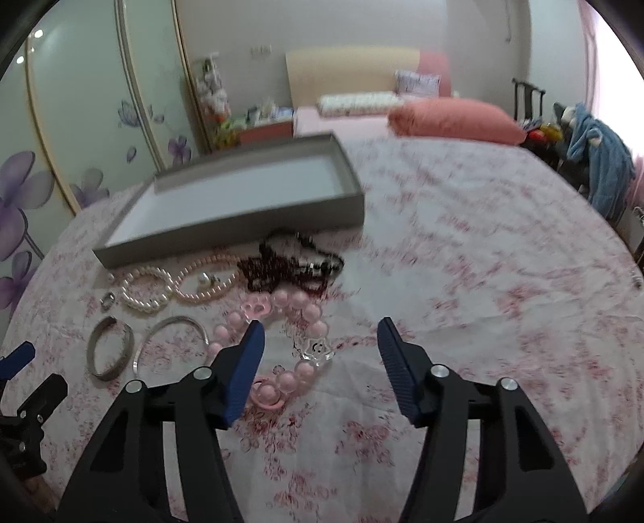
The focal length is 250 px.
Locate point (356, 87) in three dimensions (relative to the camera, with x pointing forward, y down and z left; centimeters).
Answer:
(175.8, -150.2, -30.5)

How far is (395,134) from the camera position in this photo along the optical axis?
1268mm

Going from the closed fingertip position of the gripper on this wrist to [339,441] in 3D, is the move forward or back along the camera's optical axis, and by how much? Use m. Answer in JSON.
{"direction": "back", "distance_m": 0.022}

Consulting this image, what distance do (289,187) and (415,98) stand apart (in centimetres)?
199.8

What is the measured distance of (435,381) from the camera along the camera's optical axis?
0.068 m

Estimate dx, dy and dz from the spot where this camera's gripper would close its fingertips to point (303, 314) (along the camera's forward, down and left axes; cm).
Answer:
(3.9, 0.0, 1.4)

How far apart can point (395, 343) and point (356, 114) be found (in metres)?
1.848

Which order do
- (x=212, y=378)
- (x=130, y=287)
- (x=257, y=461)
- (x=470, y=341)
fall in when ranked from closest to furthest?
(x=212, y=378) < (x=257, y=461) < (x=470, y=341) < (x=130, y=287)

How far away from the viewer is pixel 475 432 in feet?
0.309

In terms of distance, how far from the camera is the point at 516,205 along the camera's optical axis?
23.5cm

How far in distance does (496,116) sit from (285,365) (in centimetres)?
145.5

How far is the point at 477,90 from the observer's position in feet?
5.656

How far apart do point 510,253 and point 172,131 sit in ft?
6.707

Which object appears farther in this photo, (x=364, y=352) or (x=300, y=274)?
(x=300, y=274)

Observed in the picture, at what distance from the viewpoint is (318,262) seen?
0.203 metres

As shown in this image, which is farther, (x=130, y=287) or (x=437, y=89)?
(x=437, y=89)

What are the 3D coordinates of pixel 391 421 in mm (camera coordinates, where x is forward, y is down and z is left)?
(111, 87, -38)

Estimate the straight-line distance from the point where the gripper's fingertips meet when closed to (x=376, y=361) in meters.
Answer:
0.041

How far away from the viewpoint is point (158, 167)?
1327 mm

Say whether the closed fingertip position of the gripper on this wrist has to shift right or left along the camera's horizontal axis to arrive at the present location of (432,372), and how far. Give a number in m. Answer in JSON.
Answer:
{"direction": "right", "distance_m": 0.036}

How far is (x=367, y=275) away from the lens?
0.187 meters

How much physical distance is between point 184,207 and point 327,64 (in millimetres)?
2069

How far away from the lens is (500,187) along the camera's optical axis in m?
0.264

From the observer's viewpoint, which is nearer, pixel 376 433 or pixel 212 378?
pixel 212 378

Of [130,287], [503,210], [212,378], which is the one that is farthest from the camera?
[503,210]

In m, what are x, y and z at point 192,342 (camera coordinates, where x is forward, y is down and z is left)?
(0.158, 0.059, 0.095)

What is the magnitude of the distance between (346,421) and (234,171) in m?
0.364
